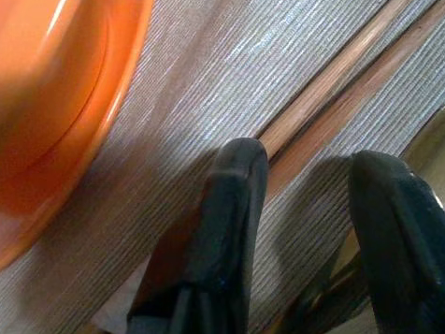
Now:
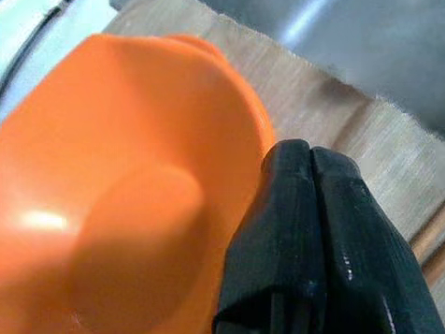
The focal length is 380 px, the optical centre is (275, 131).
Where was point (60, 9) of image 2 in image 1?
out of view
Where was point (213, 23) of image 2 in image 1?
out of view
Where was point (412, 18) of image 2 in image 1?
out of view
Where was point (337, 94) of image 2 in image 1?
out of view
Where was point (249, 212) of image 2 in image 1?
on the gripper
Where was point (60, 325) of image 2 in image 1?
out of view
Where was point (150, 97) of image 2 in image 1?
out of view
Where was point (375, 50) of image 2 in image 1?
out of view
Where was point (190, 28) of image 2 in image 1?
out of view
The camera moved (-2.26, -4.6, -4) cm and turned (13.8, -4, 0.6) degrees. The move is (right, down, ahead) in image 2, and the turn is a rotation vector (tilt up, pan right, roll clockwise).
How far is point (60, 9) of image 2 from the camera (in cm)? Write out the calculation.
In image 1: out of view, so can't triangulate
Estimated depth ≈ 36.8 cm
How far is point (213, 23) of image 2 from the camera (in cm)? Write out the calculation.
In image 1: out of view, so can't triangulate
Estimated depth ≈ 26.7 cm
